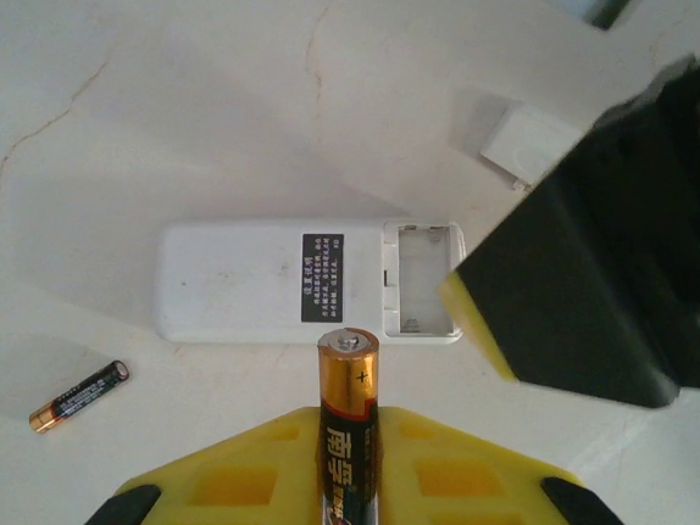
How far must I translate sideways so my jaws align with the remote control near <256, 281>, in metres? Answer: left by 0.038 metres
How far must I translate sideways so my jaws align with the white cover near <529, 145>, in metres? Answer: right by 0.083 metres
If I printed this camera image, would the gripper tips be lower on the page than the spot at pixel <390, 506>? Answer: no
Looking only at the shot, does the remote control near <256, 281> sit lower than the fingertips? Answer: no
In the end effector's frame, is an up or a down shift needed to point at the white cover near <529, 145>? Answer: up
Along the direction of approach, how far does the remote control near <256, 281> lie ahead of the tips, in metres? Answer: 0.105 metres
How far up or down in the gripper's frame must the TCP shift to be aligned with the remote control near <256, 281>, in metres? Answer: down by 0.025 metres
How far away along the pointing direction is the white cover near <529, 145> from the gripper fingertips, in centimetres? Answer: 15.1 centimetres
